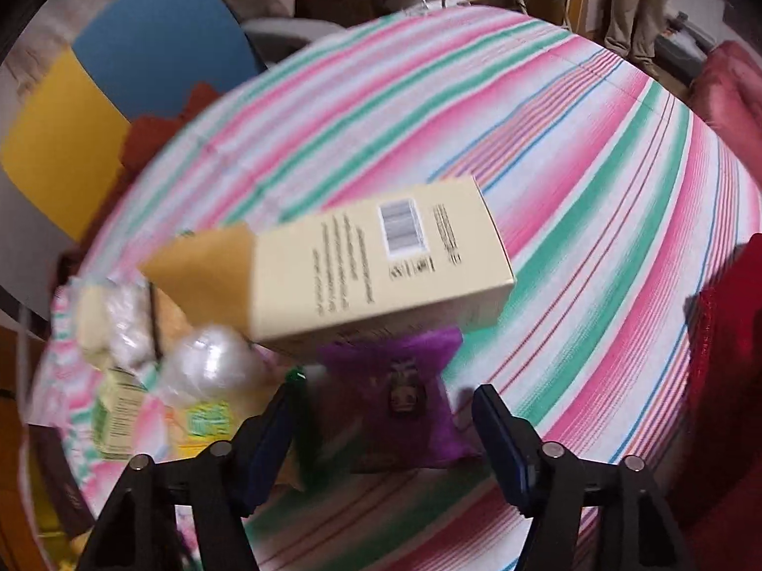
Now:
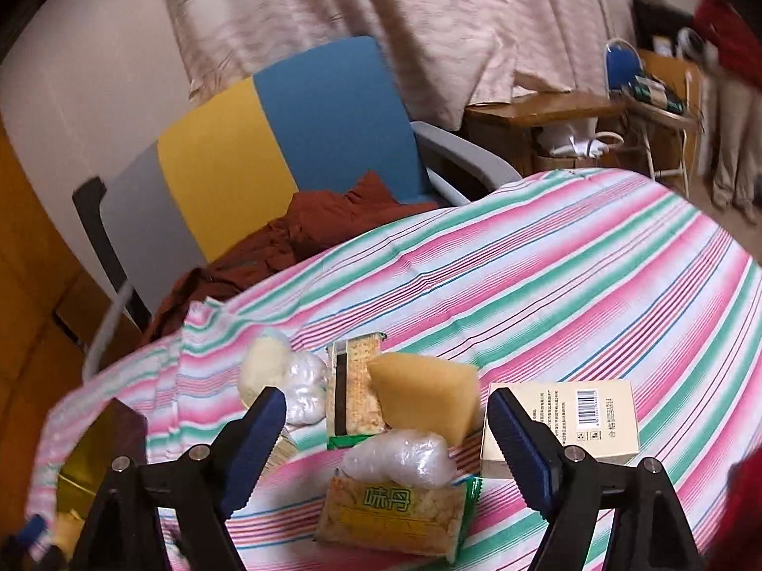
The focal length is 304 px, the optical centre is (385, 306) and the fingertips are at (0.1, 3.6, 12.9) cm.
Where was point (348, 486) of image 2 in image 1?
[175, 418]
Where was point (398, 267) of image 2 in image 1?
[205, 157]
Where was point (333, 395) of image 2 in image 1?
[150, 318]
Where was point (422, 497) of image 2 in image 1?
[238, 410]
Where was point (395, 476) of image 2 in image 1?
[195, 392]
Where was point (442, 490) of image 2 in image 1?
[256, 395]
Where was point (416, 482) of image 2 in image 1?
[219, 392]
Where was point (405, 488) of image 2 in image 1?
[219, 403]
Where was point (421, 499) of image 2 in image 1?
[239, 413]
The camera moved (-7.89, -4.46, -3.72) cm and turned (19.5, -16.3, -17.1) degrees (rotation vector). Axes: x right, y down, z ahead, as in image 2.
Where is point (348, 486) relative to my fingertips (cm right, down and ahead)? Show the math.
Same point in image 1: (175, 418)
Lens distortion: too large to triangulate
Depth by eye ≈ 18.4 cm
Right of the camera ≈ -2.6 cm
Down from the camera ≈ 12.5 cm
Offset = (right, down, depth) - fingertips = (-2.6, 12.5, 18.4) - (0.1, 3.6, 12.9) = (-2.7, 8.9, 5.5) cm
Between the fingers? no
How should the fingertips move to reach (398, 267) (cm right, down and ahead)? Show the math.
Same point in image 1: (205, 157)
Lens distortion: too large to triangulate
Depth by eye ≈ 35.0 cm
Right of the camera = (x - centre x) · depth / focal length = (398 - 385) · 35.0 / 304 = 1.5 cm
Down from the camera = (y - centre y) · depth / focal length = (267 - 306) · 35.0 / 304 = -4.5 cm
Offset = (right, down, depth) - fingertips = (1.5, -4.5, 35.0) - (0.1, 3.6, 12.9) = (1.4, -8.1, 22.1) cm
Between the fingers? no
